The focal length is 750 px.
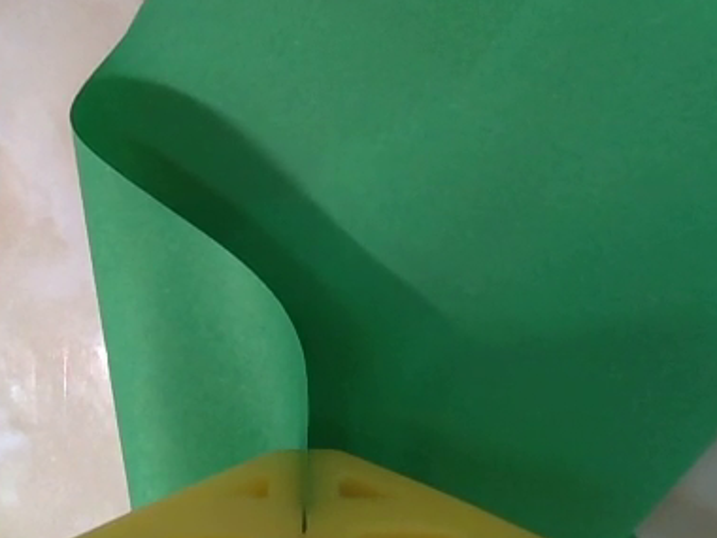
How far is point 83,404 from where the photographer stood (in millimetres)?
118

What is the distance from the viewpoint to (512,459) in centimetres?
9.8

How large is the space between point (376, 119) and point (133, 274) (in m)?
0.043

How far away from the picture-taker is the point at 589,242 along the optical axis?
0.092 meters

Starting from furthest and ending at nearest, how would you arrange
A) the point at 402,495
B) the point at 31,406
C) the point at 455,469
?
1. the point at 31,406
2. the point at 455,469
3. the point at 402,495

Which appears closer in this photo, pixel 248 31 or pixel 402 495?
pixel 402 495

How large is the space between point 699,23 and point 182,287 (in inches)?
2.92

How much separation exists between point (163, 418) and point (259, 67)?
0.174 feet

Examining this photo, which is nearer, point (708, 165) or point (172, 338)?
point (708, 165)

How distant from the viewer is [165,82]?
4.21 inches

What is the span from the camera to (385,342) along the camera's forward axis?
101 mm

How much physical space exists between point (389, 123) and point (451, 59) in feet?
0.037

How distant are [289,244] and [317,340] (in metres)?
0.014

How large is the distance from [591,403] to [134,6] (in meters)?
0.084

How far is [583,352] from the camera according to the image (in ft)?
0.308

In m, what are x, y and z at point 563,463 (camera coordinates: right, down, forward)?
(0.025, 0.024, 0.096)

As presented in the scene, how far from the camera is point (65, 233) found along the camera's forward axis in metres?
0.115

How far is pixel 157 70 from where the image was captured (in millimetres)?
107

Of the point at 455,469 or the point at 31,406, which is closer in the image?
the point at 455,469

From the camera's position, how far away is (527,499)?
9.8cm

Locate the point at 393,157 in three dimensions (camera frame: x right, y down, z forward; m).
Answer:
(0.005, -0.015, 0.098)

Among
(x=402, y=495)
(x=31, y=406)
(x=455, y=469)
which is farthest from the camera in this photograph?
(x=31, y=406)

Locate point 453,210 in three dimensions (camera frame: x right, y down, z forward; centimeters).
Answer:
(1.2, -0.8, 9.6)
